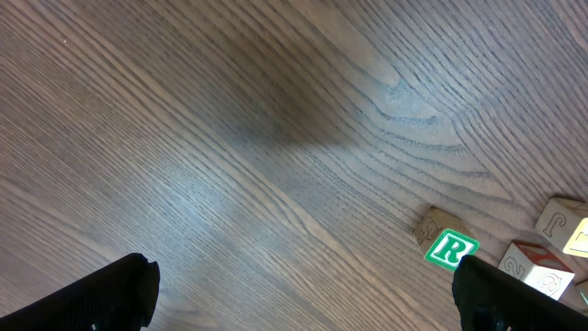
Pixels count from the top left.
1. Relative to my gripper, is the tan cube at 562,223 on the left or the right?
right
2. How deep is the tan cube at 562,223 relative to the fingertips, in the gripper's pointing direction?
approximately 10.1cm
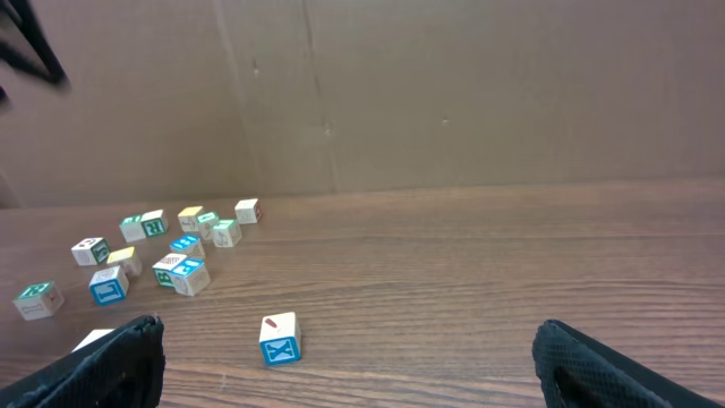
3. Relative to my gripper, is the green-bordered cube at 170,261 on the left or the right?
left
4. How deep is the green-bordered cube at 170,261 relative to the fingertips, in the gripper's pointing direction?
approximately 30.7cm
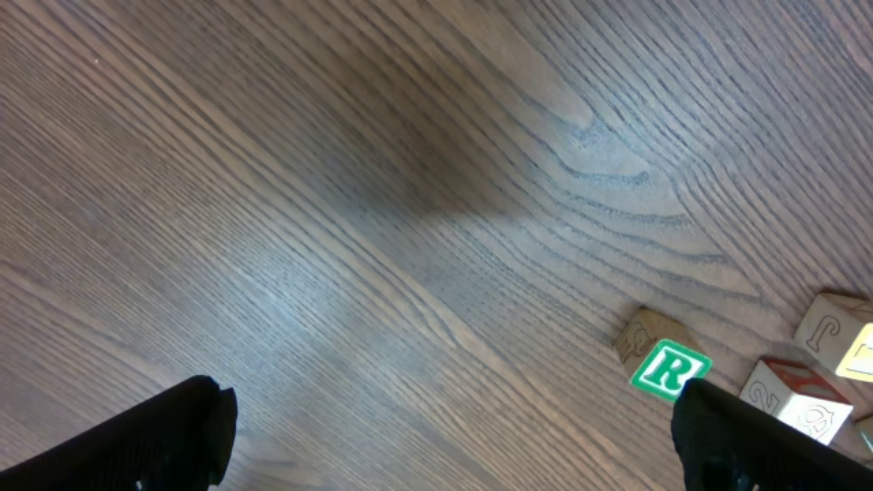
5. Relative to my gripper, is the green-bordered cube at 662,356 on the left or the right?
right
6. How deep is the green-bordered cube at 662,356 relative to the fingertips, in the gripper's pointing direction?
approximately 9.7cm
